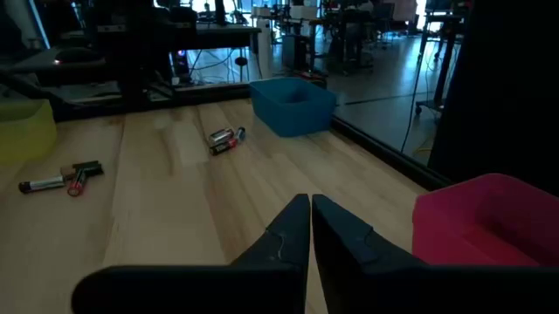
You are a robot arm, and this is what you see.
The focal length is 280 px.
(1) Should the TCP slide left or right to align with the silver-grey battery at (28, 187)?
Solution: left
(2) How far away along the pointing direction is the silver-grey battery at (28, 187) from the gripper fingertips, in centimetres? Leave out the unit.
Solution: 23.6
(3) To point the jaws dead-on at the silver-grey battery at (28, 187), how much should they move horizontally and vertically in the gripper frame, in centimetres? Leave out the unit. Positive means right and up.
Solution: -34.6, -11.0
